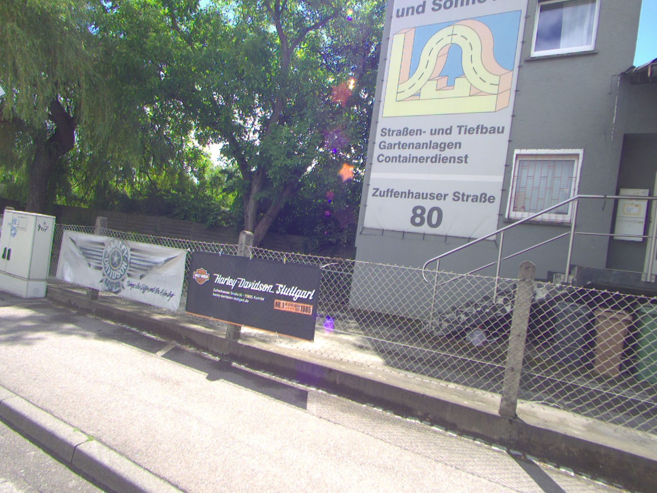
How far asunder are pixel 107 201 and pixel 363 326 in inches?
689

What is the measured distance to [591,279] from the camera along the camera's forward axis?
245 inches

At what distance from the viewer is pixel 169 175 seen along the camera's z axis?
23.9 m

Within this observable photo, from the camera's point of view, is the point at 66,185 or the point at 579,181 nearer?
the point at 579,181

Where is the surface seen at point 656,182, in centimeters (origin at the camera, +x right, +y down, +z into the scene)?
(609, -114, 766)

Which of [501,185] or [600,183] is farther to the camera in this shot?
[501,185]

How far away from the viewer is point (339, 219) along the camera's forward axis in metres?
17.9

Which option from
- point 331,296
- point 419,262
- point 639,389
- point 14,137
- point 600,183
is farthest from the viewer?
point 14,137

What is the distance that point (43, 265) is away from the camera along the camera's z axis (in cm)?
671

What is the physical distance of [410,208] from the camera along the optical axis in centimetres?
937

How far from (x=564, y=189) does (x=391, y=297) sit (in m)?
4.11

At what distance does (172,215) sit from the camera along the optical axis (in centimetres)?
2016

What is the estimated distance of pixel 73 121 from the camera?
18.1m

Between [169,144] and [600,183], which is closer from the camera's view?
[600,183]

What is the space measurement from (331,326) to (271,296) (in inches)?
113

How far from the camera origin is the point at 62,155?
18519 mm

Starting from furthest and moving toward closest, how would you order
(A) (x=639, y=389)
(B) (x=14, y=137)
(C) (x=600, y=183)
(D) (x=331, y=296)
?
(B) (x=14, y=137) > (C) (x=600, y=183) > (A) (x=639, y=389) > (D) (x=331, y=296)

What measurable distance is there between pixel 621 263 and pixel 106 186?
21.0 m

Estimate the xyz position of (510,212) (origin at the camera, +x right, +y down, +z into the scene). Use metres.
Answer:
(3.72, -0.66, 8.38)

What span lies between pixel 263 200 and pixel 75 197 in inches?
465

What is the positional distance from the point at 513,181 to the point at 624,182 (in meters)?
1.95

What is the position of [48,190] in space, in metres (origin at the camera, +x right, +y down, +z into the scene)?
(-14.20, -2.74, 20.35)

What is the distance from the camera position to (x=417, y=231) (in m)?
9.21
